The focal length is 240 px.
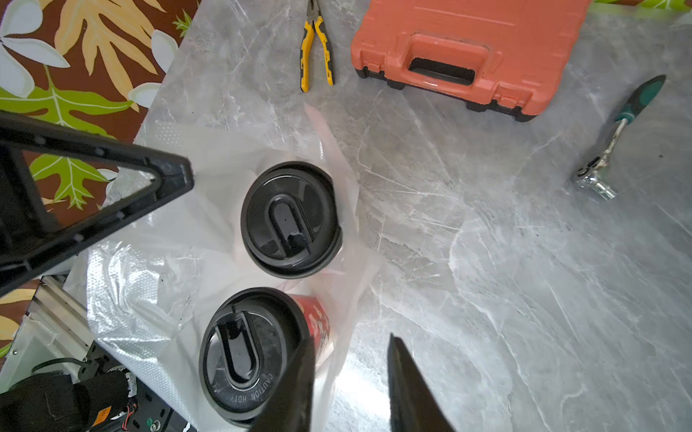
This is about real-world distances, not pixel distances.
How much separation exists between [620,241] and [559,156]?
0.112 m

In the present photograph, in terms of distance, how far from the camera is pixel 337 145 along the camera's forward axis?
38.4 centimetres

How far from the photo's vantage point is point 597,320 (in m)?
0.273

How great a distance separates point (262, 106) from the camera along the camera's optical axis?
440mm

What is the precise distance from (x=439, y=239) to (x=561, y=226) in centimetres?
14.2

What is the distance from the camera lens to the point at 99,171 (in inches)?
20.51

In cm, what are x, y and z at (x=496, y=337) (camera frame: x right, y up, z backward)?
(18.3, -13.8, -29.3)

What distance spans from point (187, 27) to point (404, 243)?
2.270 feet

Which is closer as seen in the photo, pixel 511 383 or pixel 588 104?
pixel 511 383

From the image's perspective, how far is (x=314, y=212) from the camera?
194mm

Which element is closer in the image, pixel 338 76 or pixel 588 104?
pixel 588 104

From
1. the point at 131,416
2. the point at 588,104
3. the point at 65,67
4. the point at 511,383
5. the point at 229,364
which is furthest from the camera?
the point at 65,67

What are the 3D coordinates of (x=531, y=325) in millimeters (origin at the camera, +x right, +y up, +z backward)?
(221, -122, -287)

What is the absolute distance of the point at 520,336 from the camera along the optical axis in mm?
287

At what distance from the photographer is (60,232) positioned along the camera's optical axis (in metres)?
0.099

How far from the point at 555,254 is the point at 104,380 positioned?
2.138 feet

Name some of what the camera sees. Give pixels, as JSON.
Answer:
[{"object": "bag", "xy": [213, 217]}]

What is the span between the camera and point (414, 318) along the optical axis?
1.043ft
